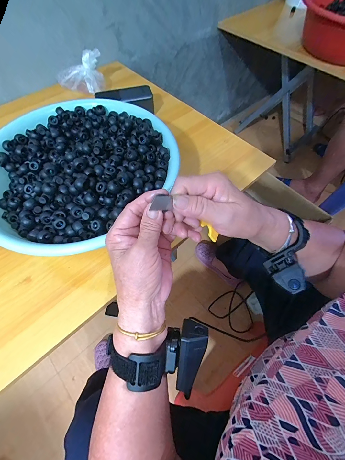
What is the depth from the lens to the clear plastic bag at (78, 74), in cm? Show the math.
Opposite edges: (57, 78), (104, 78)
Real size across the view ≈ 11.3 cm
Size in the image = 104 - 57 = 47 px
Focal length ≈ 210 px
Depth = focal length · real size / size in the image = 210 · 11.3 / 47 = 50.5 cm
